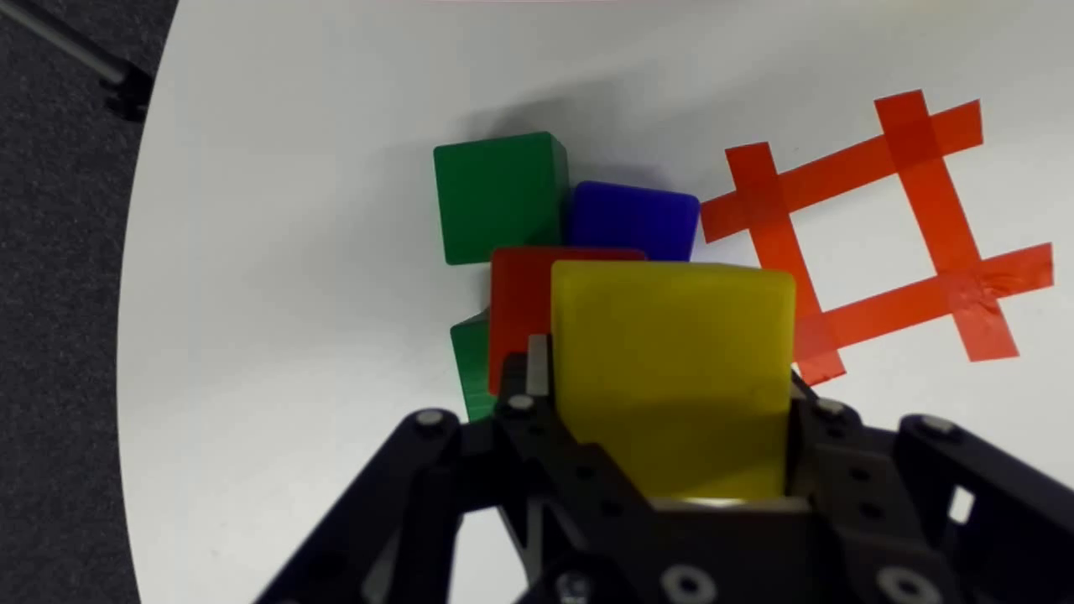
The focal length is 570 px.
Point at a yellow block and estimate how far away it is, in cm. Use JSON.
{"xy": [673, 332], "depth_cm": 12.7}
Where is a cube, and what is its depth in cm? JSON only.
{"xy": [624, 216], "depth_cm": 22.4}
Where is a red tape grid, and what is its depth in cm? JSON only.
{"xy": [923, 137], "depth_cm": 24.5}
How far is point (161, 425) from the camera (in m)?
0.34
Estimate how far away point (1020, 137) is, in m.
0.24
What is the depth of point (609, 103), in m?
0.27
